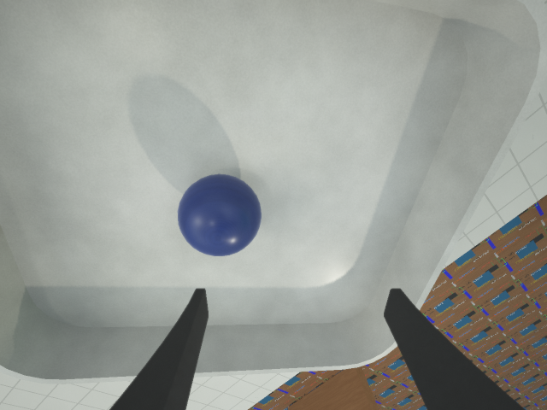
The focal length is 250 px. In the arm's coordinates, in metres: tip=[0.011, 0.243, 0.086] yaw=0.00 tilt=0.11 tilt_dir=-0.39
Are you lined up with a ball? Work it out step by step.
Ball: at (219, 215)
Where the gripper would land: (269, 193)
Error right in the picture ≈ -0.027 m
Error up in the picture ≈ 0.008 m, ignoring height (the point only appears below the landing spot because of the viewpoint)
Picture right, in the arm's axes = (cos(yaw), sin(yaw)) = (cos(0.00), sin(0.00)) = (1.000, 0.000)
Picture up, in the arm's axes = (-sin(yaw), cos(yaw)) = (0.000, 1.000)
Move = error right · picture right + error up · picture up = -0.027 · (1.000, 0.000) + 0.008 · (0.000, 1.000) = (-0.027, 0.008) m
Target = tip + move = (0.011, 0.243) + (-0.027, 0.008) = (-0.016, 0.251) m
Length of the move = √((-0.027)² + 0.008²) = 0.028 m
Lined up (within 0.02 m)? 0.028 ≥ 0.02, so no
